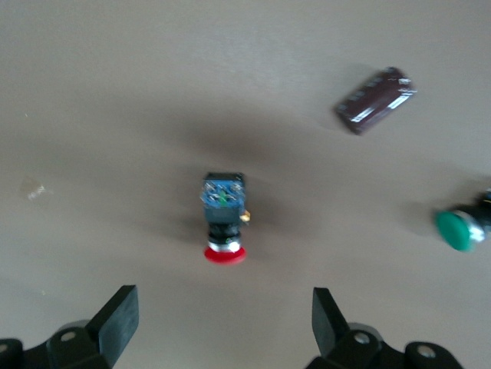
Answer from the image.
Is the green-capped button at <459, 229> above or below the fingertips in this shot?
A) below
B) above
B)
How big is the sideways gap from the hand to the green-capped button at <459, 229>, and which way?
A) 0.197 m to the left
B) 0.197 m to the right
B)
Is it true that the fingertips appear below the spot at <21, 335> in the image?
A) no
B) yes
A)
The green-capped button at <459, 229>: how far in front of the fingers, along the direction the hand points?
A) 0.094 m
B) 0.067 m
A)
